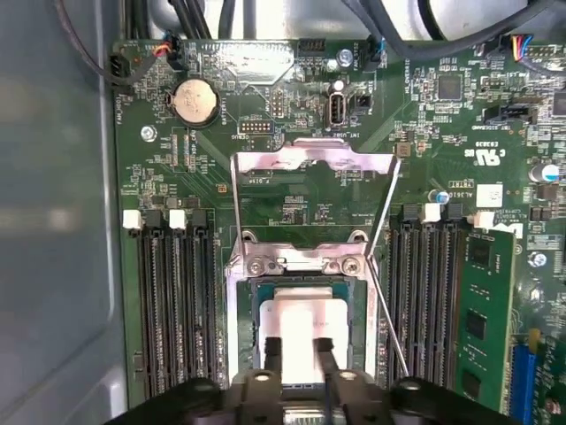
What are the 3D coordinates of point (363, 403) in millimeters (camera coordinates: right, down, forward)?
(23, 51, 96)

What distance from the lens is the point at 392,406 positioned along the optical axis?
10.1 centimetres

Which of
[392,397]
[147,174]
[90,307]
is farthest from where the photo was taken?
[147,174]

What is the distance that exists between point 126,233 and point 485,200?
0.18m

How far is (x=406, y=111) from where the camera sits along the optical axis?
171 millimetres

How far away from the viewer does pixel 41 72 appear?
0.12 metres

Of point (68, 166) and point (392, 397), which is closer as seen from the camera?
point (392, 397)

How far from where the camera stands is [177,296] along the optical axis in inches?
6.89

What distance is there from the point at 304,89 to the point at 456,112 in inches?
2.98

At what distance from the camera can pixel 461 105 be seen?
0.561 ft

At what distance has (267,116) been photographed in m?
0.17

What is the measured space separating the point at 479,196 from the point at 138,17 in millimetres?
195

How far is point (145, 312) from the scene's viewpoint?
17.5 centimetres

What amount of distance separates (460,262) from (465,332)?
34 millimetres

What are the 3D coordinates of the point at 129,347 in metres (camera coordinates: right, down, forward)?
(-0.077, 0.067, 0.177)

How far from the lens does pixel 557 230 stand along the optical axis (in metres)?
0.18

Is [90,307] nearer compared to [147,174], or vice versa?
[90,307]

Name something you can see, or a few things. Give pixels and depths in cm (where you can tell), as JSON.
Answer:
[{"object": "green card", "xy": [482, 310], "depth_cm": 15.8}, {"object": "coin battery", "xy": [196, 99], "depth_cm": 16.2}, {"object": "cpu cover", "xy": [309, 157]}, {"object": "case wall", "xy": [53, 222], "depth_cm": 12.6}, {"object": "thin locking lever", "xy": [389, 320], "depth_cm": 17.8}]
